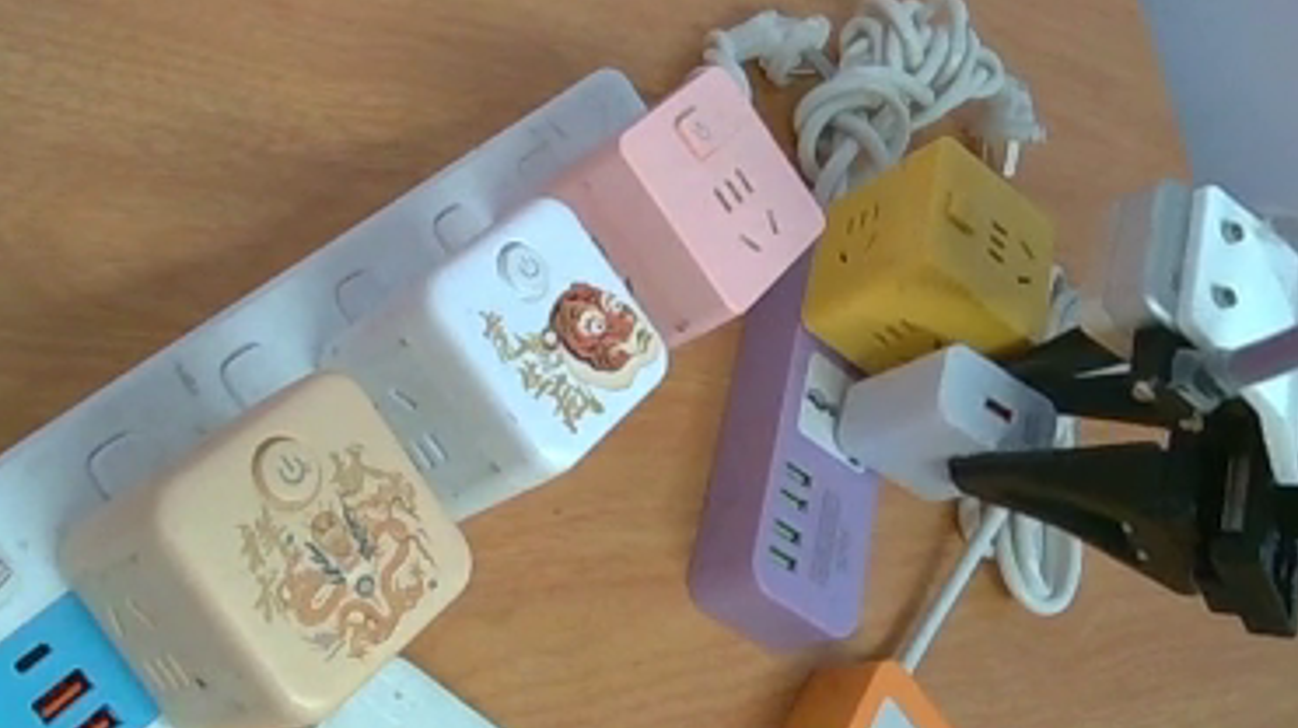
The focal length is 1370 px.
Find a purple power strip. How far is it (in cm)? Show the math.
Position in the image: (781, 544)
Edge pixels: (722, 437), (862, 469)
Size in the image = √((862 − 722)² + (469 − 437)²) = 144 px
True size ≈ 4.9 cm
Distance from the camera = focal length × true size ÷ size in the image = 1370 × 4.9 ÷ 144 = 46.6 cm
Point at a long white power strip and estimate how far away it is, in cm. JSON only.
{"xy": [12, 701], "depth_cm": 28.3}
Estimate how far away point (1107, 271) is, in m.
0.358
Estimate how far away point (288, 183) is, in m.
0.402
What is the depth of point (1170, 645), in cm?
61.7
